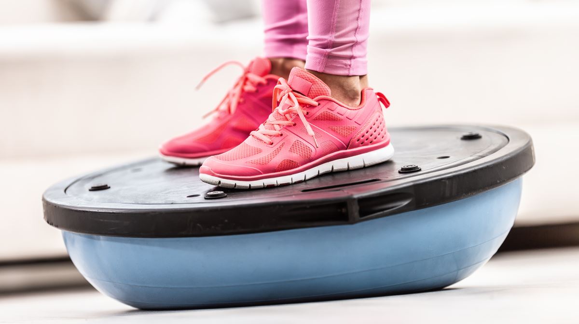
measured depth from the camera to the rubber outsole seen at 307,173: 45.7in
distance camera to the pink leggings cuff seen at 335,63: 46.5in
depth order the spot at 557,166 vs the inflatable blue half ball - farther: the spot at 557,166
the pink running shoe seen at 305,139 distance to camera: 45.6in
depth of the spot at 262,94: 53.3in
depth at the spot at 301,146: 45.4in
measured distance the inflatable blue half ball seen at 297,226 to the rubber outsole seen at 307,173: 5.3in
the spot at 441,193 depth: 42.8in
